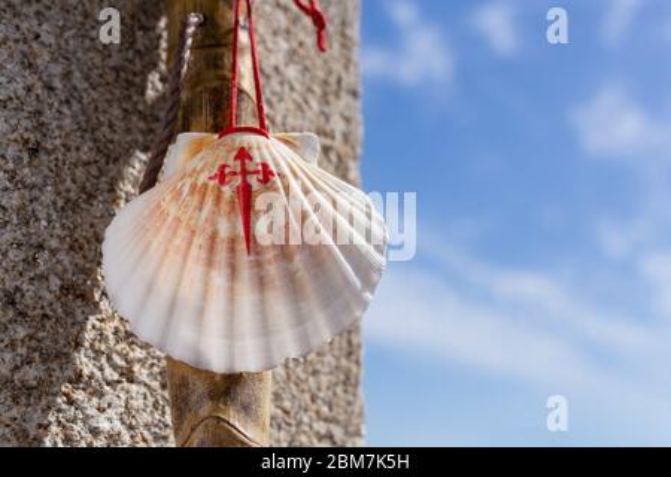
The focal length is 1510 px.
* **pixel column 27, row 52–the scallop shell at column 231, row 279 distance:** 14.8 centimetres
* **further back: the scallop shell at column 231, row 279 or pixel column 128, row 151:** pixel column 128, row 151
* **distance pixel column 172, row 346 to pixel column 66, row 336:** 7.6 centimetres
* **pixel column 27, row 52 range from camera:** 66.0 centimetres
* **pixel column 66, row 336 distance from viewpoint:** 64.9 centimetres
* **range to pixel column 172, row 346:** 59.3 centimetres
